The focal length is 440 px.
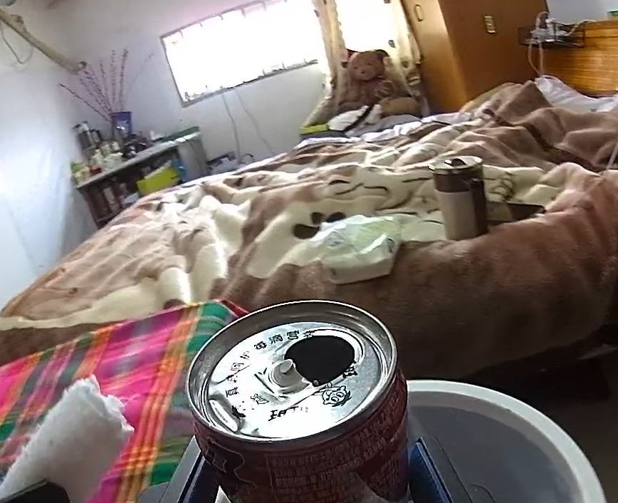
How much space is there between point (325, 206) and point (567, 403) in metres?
0.66

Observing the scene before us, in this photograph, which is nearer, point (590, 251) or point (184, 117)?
point (590, 251)

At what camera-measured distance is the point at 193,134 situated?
8.493 ft

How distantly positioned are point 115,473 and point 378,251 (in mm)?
440

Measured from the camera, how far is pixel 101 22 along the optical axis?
7.851 feet

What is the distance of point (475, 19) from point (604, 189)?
4.876 feet

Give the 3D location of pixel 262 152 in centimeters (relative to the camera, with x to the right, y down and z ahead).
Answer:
(-28.8, -63.1, 271.7)

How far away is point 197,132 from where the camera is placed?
265.7 centimetres

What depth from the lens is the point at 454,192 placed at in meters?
0.64

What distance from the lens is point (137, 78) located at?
2.55 m

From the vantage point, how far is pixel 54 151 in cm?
219.8

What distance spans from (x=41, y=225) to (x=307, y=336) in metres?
2.32

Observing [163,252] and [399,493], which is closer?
[399,493]

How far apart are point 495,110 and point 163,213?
118.9 cm

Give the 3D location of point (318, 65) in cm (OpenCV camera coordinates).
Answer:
(5.8, -115.4, 254.6)

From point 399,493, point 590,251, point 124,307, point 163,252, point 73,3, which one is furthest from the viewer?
point 73,3

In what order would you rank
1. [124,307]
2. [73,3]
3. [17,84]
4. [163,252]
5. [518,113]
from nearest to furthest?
[124,307]
[163,252]
[518,113]
[17,84]
[73,3]

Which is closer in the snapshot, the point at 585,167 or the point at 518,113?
the point at 585,167

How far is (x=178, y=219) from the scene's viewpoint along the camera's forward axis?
128.4cm

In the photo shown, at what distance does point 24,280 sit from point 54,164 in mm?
771

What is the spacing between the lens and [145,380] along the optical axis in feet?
1.32

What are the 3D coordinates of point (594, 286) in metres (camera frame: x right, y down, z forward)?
(0.406, 0.030, 0.533)

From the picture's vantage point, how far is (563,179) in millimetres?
729
